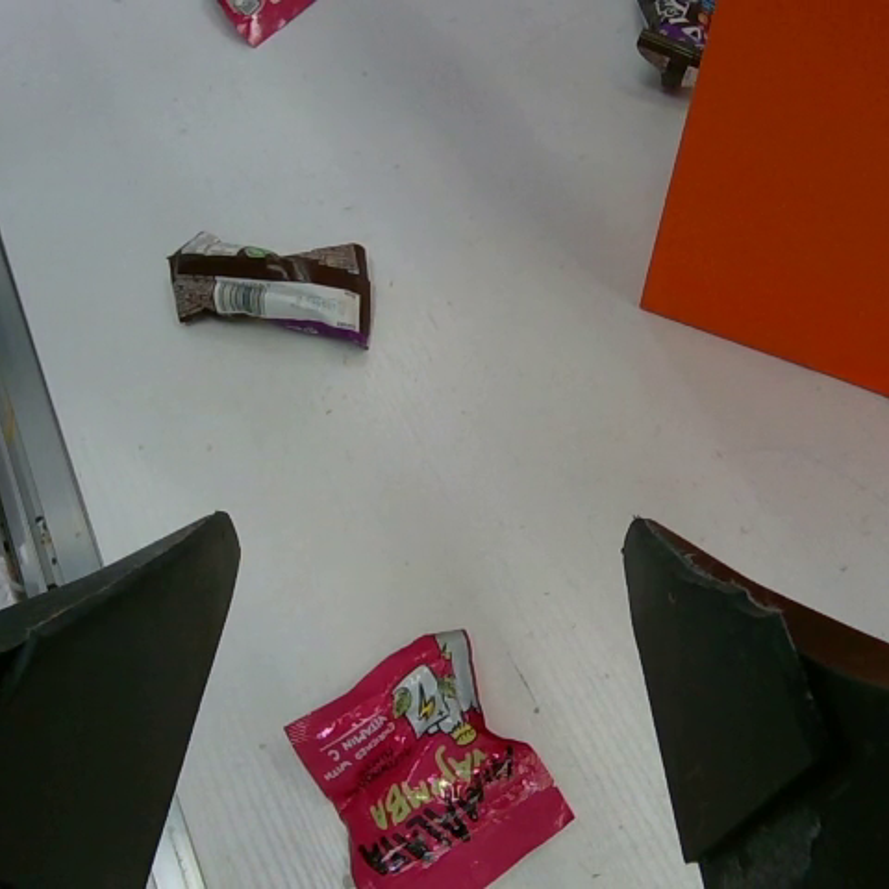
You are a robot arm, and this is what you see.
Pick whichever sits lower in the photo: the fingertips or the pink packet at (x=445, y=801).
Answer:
the pink packet at (x=445, y=801)
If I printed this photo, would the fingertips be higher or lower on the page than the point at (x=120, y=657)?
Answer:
higher
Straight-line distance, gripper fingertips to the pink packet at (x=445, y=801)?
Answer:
about 188 millimeters
